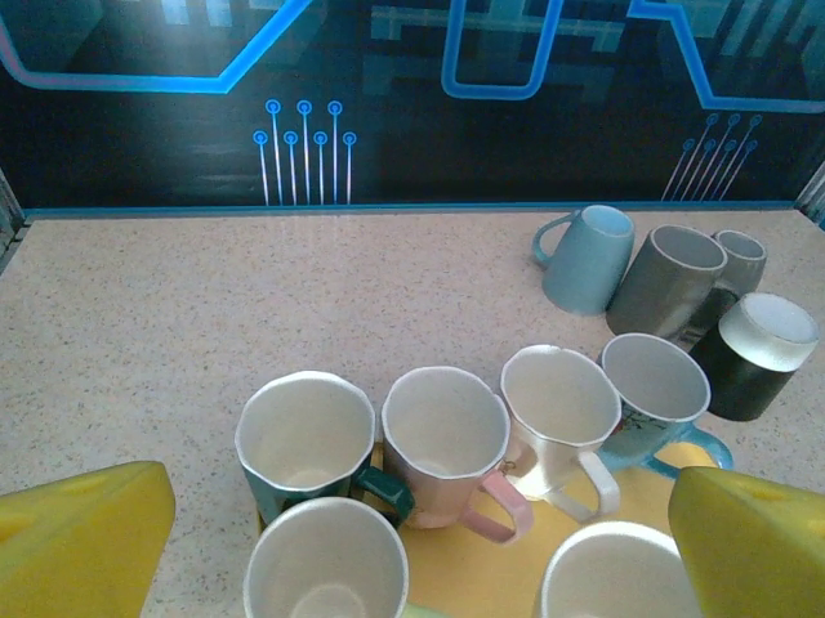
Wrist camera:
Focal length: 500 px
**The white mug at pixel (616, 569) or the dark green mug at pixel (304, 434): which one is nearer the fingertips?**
the white mug

